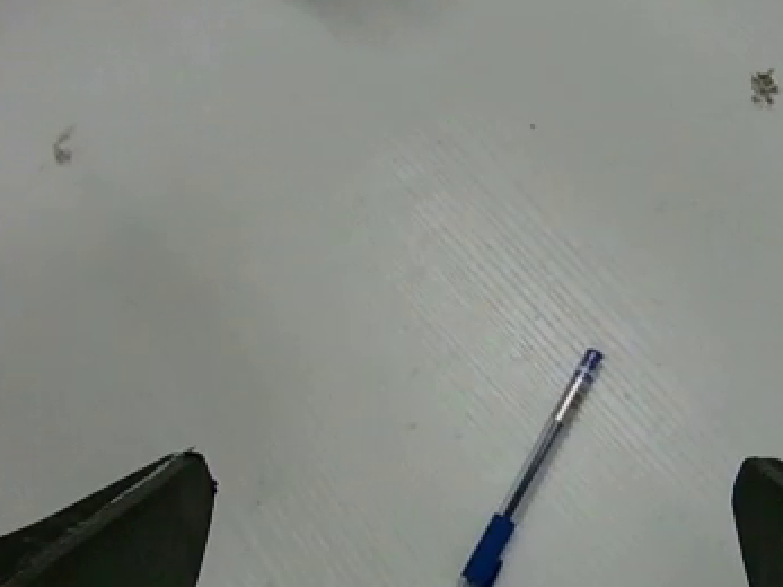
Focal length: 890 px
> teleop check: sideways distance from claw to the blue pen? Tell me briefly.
About 7 millimetres right, I think.
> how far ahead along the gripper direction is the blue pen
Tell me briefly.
89 millimetres more.
